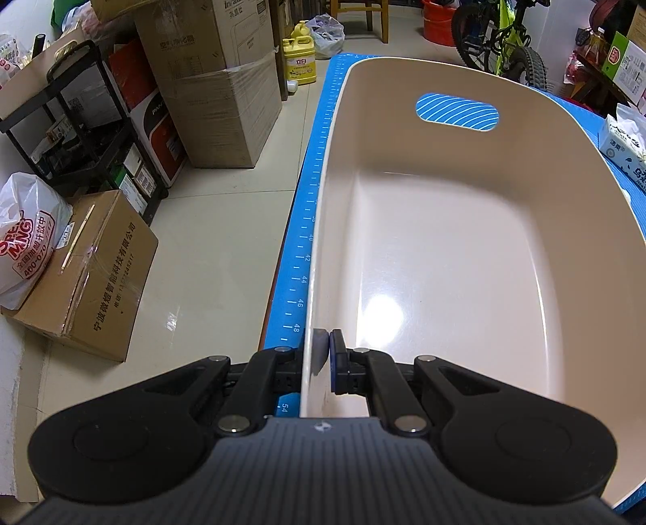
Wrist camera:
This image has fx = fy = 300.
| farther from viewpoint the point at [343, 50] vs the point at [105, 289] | The point at [343, 50]. |
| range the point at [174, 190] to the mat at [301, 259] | 34.8 inches. |
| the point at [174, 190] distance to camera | 36.3 inches. |
